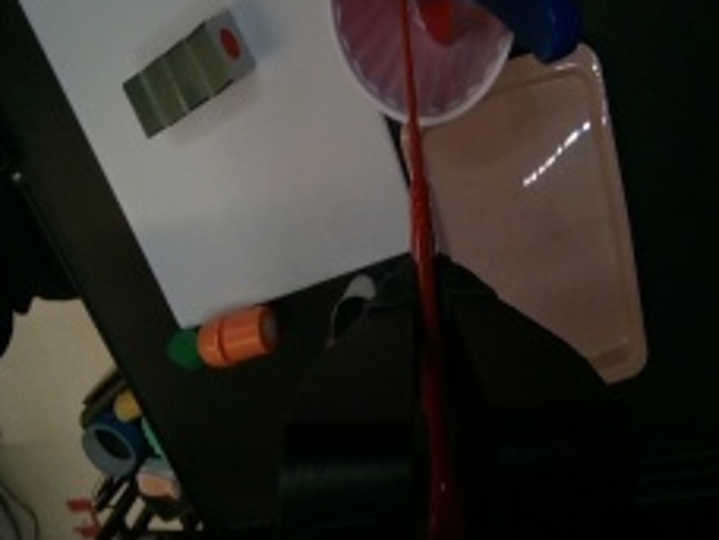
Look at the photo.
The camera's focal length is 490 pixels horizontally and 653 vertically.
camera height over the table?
It's 14.6 inches up.

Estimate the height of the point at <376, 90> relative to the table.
Its height is 4.0 inches.

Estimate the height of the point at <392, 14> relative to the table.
Its height is 1.7 inches.

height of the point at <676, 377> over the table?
It's 0.0 inches up.

